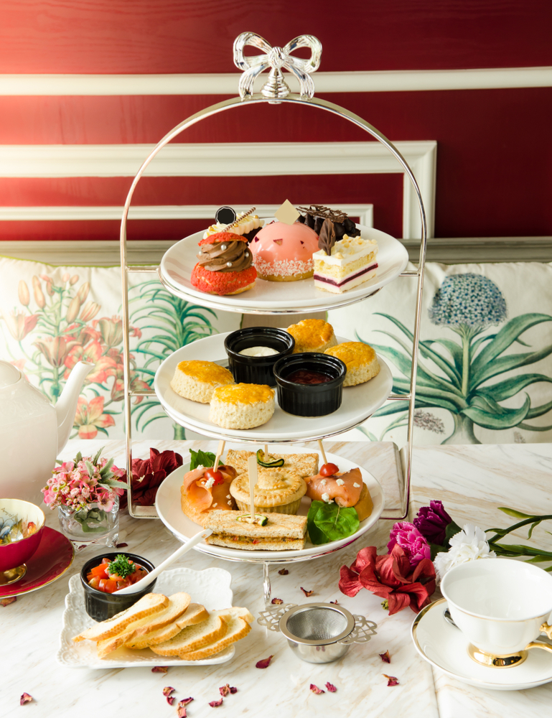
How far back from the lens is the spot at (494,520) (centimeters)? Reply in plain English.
I'd say 102.2 centimetres.
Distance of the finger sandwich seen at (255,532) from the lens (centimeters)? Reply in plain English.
90.8 centimetres or so.
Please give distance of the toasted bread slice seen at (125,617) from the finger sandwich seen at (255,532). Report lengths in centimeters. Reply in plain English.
About 13.2 centimetres apart.
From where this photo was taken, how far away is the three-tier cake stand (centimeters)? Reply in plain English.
91.0 centimetres, roughly.
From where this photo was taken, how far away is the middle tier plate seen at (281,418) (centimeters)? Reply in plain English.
It's about 92.4 centimetres away.
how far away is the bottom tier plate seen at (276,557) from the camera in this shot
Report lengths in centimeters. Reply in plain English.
The bottom tier plate seen at (276,557) sits about 90.1 centimetres away.
